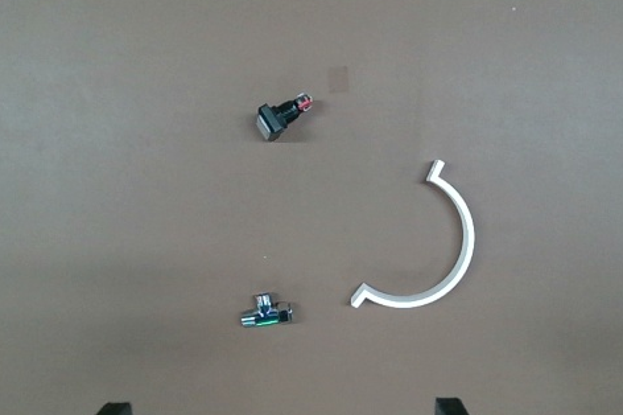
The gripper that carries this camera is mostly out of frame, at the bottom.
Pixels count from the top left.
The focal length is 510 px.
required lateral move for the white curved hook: right
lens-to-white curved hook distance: 0.599m
